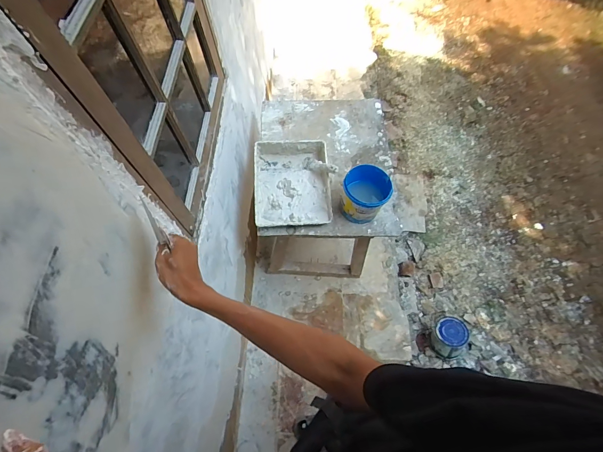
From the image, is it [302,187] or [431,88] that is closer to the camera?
[302,187]

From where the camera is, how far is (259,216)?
1158mm

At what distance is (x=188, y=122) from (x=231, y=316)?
4.446ft

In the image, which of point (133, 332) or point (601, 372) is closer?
point (133, 332)

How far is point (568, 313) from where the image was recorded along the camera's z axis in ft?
5.73

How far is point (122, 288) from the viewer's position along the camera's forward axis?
1.765 feet

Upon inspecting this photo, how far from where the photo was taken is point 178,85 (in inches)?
59.43

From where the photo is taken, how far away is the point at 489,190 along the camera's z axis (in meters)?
2.10

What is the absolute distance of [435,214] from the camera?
1.99m

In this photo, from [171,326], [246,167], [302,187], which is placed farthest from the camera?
[246,167]

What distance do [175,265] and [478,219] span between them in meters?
2.01

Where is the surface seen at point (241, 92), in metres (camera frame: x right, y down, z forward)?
(-0.253, -0.566, 1.347)

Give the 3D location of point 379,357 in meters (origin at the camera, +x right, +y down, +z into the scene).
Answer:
(0.367, 0.619, 1.498)

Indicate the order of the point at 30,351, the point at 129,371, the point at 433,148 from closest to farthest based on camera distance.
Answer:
the point at 30,351
the point at 129,371
the point at 433,148

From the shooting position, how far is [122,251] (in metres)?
0.53

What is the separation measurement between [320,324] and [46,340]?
124.9cm

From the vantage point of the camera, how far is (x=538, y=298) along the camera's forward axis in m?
1.76

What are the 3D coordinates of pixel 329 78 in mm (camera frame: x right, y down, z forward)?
(206, -1097, 2359)

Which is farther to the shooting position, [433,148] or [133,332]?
[433,148]

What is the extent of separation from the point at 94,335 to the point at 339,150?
1.11m

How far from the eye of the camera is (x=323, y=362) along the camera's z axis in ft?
1.37

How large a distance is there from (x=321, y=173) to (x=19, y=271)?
3.303ft

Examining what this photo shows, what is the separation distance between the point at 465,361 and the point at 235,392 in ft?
3.67
